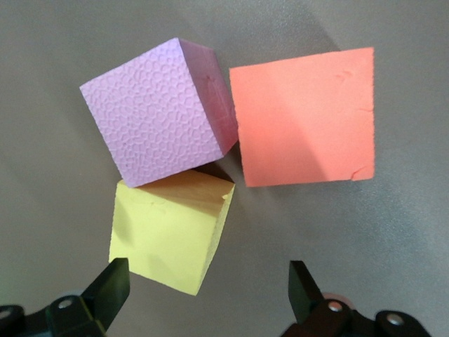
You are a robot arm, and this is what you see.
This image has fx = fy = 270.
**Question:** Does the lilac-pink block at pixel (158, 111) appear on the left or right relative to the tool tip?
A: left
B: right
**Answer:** A

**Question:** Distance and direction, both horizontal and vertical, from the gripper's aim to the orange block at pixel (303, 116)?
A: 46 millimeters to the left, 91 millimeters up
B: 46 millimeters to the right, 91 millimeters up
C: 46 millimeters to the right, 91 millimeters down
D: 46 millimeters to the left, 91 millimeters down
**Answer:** B

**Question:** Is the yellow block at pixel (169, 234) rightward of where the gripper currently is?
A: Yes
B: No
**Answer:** B

